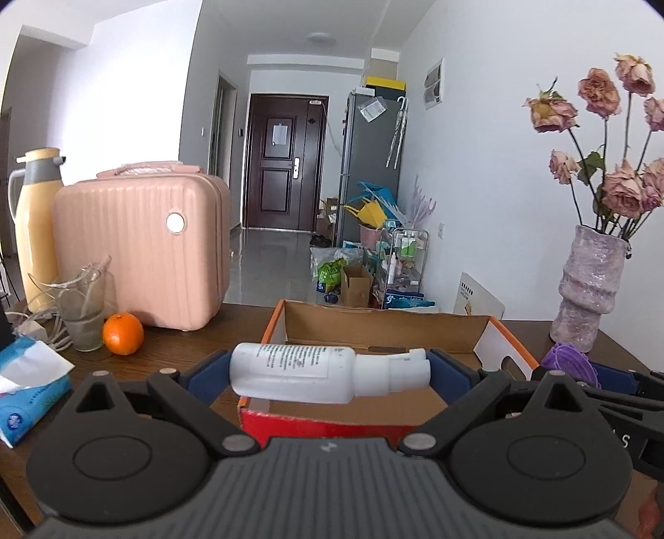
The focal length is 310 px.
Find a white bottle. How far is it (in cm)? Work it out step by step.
Pixel: (323, 375)
Edges: (329, 403), (330, 346)
Span in pixels = sqrt((330 - 329)^2 + (403 - 346)^2) = 57 px
Real span ≈ 2.6 cm
Distance from the camera = focal length * real span / span in pixels = 310 * 2.6 / 57 = 14.1 cm
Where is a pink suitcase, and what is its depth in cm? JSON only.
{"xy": [160, 219], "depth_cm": 37.1}
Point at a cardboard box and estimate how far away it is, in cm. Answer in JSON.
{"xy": [356, 277], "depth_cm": 224.6}
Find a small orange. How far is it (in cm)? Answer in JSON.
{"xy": [123, 330], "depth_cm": 35.2}
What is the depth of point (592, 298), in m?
0.423
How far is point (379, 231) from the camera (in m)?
2.408
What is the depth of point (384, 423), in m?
0.320
